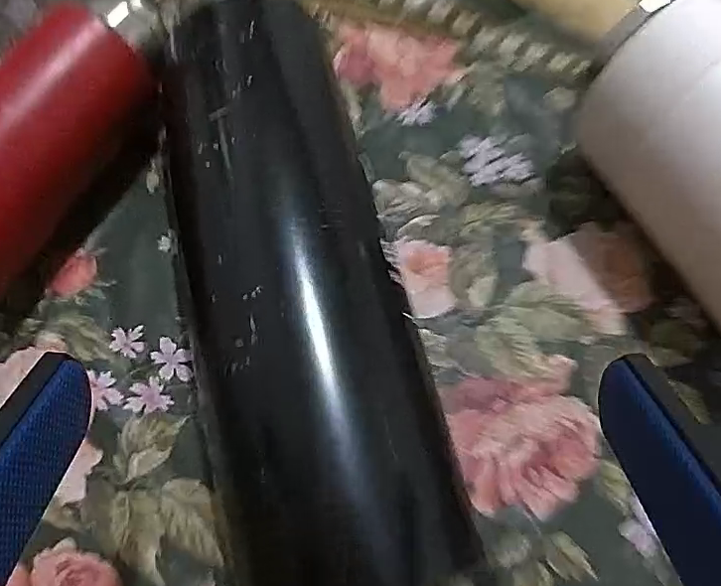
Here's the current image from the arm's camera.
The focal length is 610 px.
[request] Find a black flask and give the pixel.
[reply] x=307, y=288
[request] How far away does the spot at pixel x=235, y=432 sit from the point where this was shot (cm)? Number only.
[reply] 14.7
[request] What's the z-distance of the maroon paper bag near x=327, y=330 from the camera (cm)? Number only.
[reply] no maroon paper bag visible
